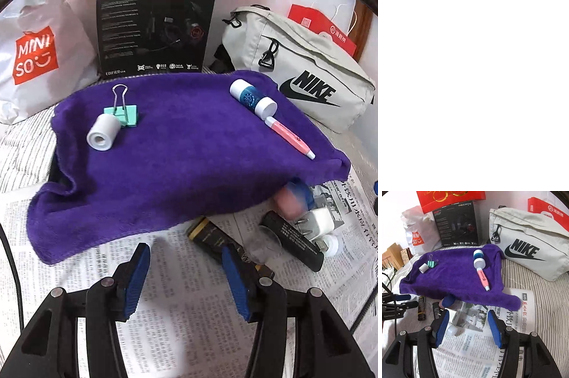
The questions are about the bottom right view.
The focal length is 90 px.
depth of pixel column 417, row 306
About 0.214 m.
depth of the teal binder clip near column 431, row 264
About 0.320 m.
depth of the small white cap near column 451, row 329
About 0.150 m.
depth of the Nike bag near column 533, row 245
About 0.204 m.
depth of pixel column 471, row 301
About 0.199 m.
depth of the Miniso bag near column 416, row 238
About 0.334 m.
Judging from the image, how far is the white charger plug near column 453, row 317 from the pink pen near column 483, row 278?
About 0.127 m.
